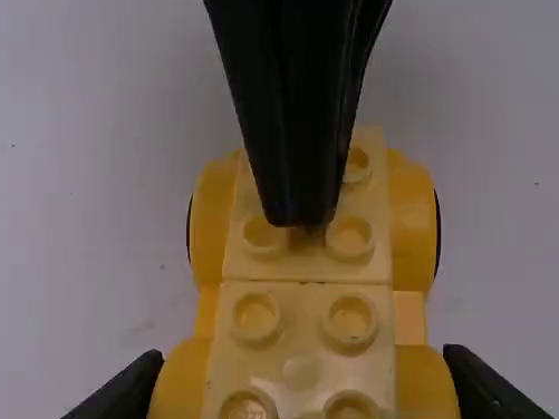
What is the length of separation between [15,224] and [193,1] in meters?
0.120

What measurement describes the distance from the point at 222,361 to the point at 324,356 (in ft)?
0.056

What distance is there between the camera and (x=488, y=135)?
143mm

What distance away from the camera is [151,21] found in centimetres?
18.9

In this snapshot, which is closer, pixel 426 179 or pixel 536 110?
pixel 426 179

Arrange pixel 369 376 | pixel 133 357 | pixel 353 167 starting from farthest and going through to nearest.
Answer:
pixel 133 357 > pixel 353 167 > pixel 369 376

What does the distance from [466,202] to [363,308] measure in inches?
2.85

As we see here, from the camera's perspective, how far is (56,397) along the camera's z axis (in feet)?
0.364

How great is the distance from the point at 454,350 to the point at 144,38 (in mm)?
167

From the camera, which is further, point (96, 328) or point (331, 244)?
point (96, 328)

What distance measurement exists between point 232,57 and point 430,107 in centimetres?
10.7

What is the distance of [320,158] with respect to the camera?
0.068 meters

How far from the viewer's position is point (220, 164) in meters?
0.104

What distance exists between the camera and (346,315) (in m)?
0.076

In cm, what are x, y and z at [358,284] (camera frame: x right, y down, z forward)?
(1.4, 1.4, 7.8)

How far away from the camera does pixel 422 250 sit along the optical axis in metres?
0.092

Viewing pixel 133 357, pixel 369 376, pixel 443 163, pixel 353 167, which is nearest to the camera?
pixel 369 376

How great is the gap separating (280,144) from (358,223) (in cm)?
2.5

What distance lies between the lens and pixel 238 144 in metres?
0.149

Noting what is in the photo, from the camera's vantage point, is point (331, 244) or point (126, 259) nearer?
point (331, 244)

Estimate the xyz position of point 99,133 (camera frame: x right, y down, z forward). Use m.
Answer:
(-0.063, -0.027, 0.157)

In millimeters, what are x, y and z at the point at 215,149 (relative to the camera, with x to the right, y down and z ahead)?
(-21, -20, 149)

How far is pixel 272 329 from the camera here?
73mm
